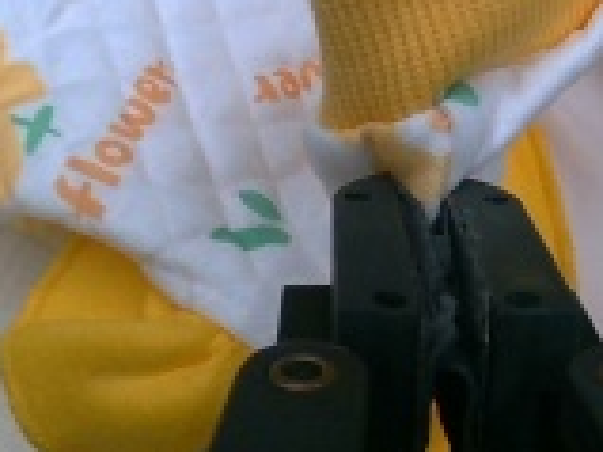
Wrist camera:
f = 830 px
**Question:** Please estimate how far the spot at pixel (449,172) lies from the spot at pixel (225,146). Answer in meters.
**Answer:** approx. 0.046 meters

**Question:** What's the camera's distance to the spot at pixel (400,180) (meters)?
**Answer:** approx. 0.112 meters

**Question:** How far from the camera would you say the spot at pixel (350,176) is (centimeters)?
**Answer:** approx. 12.1 centimeters

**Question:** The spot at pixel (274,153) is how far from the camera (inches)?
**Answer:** approx. 5.5 inches

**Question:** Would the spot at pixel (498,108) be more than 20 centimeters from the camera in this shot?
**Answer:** no

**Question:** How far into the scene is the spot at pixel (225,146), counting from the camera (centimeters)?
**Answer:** approx. 14.2 centimeters

